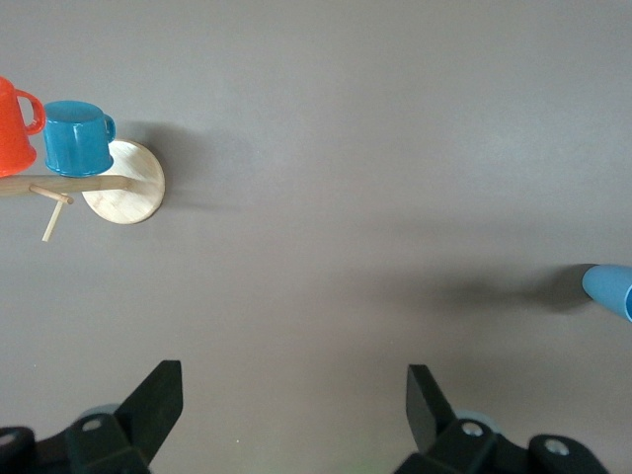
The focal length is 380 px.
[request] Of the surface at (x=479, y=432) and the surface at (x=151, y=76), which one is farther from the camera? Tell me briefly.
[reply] The surface at (x=151, y=76) is the farther one.
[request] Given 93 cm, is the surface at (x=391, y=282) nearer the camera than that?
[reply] Yes.
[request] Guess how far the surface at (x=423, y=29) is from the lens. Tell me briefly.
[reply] 55.6 cm from the camera.
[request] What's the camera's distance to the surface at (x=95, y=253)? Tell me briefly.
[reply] Maybe 62.3 cm.
